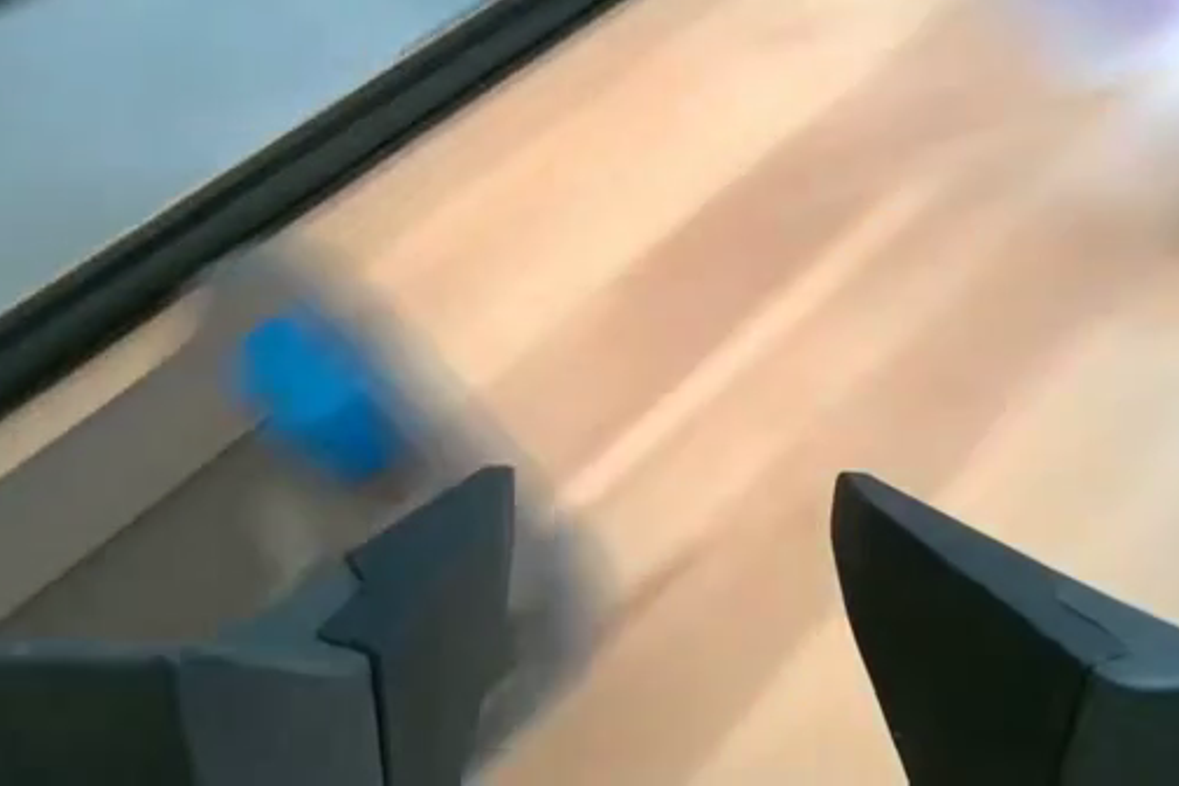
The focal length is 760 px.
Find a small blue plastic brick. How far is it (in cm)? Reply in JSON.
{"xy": [316, 396], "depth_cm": 22.5}
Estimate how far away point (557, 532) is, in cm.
25.6
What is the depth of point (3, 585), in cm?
22.4
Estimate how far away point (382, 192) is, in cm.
29.5
